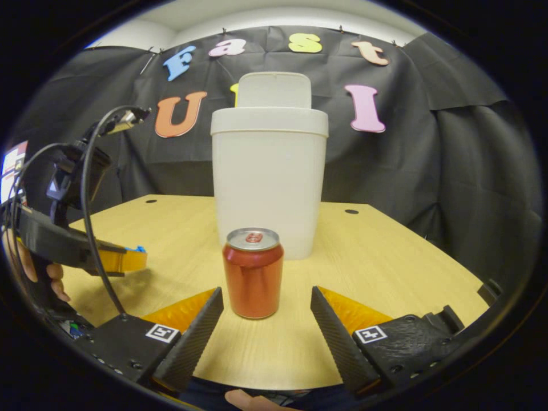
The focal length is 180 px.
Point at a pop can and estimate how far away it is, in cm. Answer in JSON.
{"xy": [253, 273], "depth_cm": 16.4}
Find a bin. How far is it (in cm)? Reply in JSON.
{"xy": [269, 177], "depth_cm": 28.7}
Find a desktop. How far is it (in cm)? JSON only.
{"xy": [387, 268], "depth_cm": 28.6}
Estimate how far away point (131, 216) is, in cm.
52.8
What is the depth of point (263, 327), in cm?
17.5
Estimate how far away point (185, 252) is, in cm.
33.9
